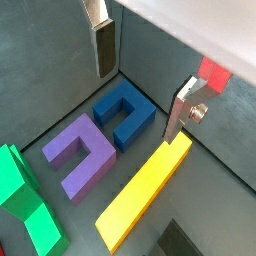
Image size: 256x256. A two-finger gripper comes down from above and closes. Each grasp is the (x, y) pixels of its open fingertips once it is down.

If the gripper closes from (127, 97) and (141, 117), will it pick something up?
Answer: No

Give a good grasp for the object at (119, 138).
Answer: [[122, 118], [162, 119]]

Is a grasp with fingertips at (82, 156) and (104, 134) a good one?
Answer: Yes

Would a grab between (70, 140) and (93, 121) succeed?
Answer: No

